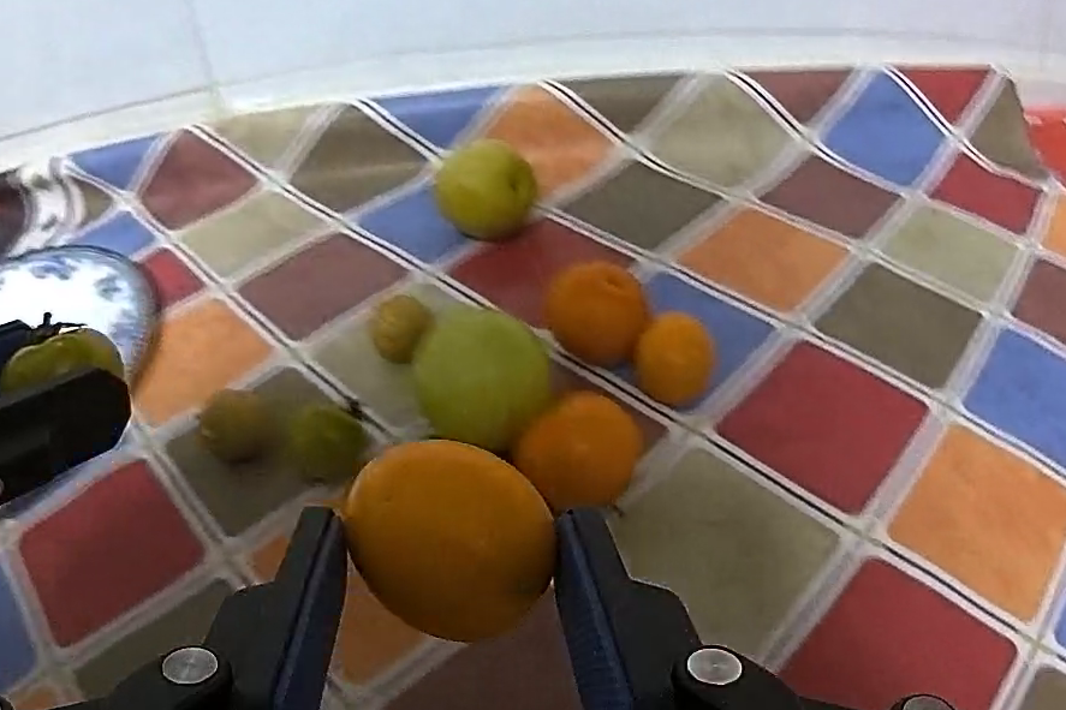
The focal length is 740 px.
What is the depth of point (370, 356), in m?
0.315
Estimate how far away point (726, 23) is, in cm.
40.2
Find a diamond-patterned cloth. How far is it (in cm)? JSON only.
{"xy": [963, 463], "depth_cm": 22.3}
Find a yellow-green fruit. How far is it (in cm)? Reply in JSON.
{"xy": [402, 321], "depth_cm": 30.0}
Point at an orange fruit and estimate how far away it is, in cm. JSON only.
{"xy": [582, 452], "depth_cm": 22.2}
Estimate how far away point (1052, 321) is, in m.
0.265
